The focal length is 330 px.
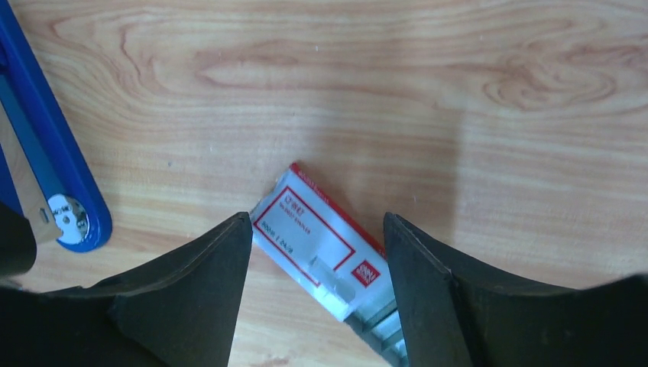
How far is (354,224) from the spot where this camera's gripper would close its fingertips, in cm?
2.2

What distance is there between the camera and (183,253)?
0.095 metres

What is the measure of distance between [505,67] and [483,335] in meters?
0.109

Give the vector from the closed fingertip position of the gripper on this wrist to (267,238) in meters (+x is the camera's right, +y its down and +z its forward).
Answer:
(-0.019, 0.009, 0.005)

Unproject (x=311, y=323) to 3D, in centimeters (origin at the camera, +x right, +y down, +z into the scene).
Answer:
(-0.5, 7.4, 17.2)

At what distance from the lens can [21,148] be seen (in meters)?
0.160

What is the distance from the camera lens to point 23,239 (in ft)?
0.471

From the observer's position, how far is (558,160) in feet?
0.435

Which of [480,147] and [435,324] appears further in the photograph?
[480,147]

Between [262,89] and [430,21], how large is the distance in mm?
77

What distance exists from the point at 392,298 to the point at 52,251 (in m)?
0.202

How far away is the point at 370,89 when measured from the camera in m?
0.141

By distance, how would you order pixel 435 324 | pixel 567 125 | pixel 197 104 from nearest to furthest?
pixel 435 324 < pixel 567 125 < pixel 197 104

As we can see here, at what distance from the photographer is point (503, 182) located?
0.455ft

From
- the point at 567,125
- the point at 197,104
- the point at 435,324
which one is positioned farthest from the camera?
the point at 197,104

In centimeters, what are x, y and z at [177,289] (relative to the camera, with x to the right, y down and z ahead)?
(-3.2, 2.4, 7.3)

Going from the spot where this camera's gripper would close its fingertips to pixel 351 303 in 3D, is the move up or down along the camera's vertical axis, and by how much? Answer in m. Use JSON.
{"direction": "down", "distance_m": 0.038}

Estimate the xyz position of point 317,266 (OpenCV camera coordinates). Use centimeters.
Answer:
(-0.1, 3.9, 15.1)

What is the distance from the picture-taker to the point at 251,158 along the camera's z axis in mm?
159

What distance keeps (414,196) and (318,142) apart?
50 mm

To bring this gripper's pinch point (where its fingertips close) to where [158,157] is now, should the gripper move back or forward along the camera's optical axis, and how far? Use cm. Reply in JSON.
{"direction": "forward", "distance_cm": 2.0}

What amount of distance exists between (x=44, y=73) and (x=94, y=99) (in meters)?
0.032

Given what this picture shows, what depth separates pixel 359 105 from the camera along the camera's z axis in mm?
144

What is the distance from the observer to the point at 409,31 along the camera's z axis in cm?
13.3

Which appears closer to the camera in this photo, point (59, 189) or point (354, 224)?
point (354, 224)

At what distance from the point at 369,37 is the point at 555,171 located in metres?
0.095

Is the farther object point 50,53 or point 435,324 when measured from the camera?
point 50,53
